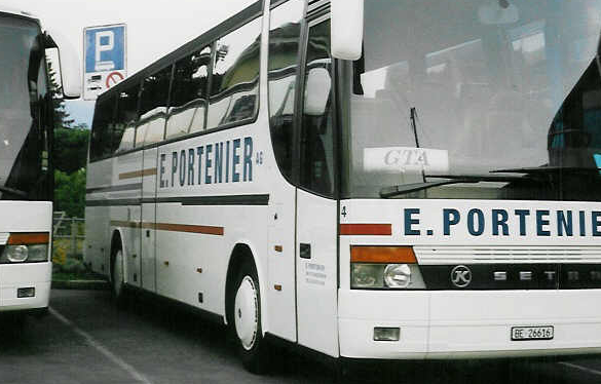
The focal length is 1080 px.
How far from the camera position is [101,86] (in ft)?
55.7

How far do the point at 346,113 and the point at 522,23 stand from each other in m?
1.40

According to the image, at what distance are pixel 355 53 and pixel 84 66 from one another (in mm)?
11587

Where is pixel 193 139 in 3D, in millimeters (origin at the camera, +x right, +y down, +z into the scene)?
(-1092, -542, 11032)

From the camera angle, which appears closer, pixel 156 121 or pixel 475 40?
pixel 475 40

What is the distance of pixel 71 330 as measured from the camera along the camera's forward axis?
12327 millimetres

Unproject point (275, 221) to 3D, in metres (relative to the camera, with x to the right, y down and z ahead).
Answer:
(-0.19, 0.23, 8.48)

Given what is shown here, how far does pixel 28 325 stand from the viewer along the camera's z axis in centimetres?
1243

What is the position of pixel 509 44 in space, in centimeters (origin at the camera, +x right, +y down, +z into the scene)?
(141, -100, 721)

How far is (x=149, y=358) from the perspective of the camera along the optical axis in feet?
33.4

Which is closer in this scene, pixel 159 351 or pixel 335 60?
pixel 335 60

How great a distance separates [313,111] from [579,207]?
1963 mm

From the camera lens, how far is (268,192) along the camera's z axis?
341 inches

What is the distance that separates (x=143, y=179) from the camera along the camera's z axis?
43.1 feet

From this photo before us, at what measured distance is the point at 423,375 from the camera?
8980 millimetres

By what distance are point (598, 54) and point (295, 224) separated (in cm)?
250

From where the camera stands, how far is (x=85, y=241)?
56.8 feet

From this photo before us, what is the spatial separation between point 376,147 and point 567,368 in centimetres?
362

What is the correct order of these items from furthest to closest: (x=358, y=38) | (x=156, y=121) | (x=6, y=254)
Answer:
1. (x=156, y=121)
2. (x=6, y=254)
3. (x=358, y=38)

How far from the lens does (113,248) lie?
1496 cm

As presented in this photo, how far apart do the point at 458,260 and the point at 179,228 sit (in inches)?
200

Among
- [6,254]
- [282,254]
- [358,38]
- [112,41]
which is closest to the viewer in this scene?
[358,38]
